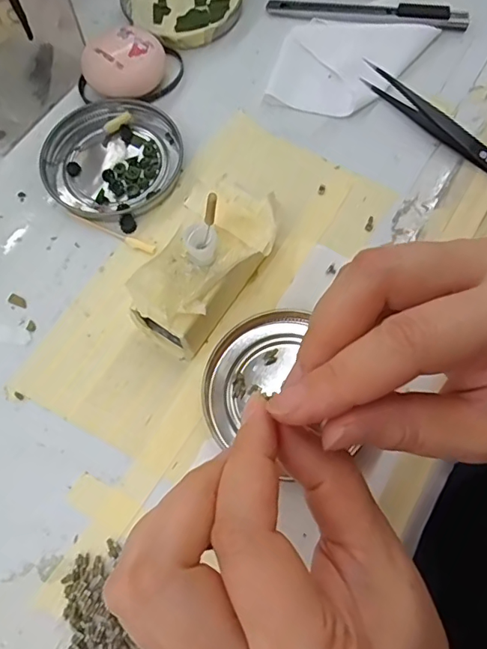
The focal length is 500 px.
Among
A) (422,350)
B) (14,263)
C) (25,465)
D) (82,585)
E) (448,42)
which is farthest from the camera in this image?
(448,42)

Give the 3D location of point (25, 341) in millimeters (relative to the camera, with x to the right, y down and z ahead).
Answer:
(-112, 9, 258)

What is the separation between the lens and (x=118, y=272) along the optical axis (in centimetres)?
26.8

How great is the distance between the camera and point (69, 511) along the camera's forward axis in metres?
0.23

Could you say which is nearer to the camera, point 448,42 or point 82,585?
point 82,585

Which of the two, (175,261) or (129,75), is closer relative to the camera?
(175,261)

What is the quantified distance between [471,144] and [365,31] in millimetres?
105

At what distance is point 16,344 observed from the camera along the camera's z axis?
25.7cm

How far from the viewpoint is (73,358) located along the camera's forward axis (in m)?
0.25

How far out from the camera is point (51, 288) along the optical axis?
26.7 centimetres

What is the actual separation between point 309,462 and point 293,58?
0.26m

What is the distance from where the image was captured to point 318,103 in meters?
0.30

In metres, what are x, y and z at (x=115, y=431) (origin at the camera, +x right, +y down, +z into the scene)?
(-0.061, 0.051, 0.238)

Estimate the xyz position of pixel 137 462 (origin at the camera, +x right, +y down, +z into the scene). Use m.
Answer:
(-0.049, 0.064, 0.233)

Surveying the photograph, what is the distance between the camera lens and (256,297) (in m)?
0.26

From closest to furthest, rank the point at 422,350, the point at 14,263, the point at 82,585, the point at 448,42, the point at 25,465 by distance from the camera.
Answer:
the point at 422,350
the point at 82,585
the point at 25,465
the point at 14,263
the point at 448,42

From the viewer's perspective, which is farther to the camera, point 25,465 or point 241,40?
point 241,40

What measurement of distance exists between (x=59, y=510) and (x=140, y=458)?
43 mm

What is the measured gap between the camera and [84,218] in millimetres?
279

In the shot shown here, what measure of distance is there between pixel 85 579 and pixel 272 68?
298 millimetres

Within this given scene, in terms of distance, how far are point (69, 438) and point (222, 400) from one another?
0.07 m

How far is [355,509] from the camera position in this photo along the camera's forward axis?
15.4cm

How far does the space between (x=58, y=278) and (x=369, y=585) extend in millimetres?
210
